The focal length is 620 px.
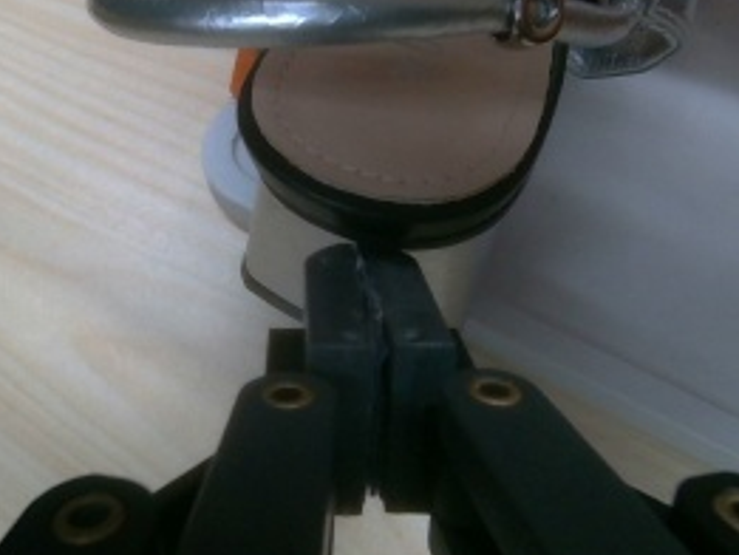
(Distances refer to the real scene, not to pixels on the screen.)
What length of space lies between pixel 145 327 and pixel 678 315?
0.456 ft

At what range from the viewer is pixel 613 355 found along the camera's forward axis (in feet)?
0.517

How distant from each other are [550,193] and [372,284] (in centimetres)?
10.2

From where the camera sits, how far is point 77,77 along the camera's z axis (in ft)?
0.654

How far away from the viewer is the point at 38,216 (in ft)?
0.589

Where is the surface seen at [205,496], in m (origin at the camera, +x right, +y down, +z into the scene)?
(-0.015, 0.020, 0.056)

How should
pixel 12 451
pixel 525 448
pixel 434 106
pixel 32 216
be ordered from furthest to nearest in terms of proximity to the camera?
pixel 32 216 > pixel 12 451 > pixel 434 106 > pixel 525 448

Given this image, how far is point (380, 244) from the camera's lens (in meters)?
0.099

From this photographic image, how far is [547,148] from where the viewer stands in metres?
0.182

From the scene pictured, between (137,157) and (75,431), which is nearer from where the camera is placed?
(75,431)

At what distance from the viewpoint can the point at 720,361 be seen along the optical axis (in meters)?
0.158

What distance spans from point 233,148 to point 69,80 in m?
0.074

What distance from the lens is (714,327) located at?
0.531ft

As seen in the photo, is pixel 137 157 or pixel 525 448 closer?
pixel 525 448

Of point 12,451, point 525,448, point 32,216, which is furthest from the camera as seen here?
point 32,216

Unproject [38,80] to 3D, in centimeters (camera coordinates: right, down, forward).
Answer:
(-11.5, -6.8, 19.9)

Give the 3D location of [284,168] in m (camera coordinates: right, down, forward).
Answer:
(-0.013, -0.017, 0.093)

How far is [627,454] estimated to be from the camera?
0.159 meters

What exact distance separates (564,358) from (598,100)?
0.083 m

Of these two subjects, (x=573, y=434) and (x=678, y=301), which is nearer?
(x=573, y=434)

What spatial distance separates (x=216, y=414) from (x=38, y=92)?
0.424 ft

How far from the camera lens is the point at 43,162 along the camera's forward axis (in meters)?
0.187

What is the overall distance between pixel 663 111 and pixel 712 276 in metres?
0.053
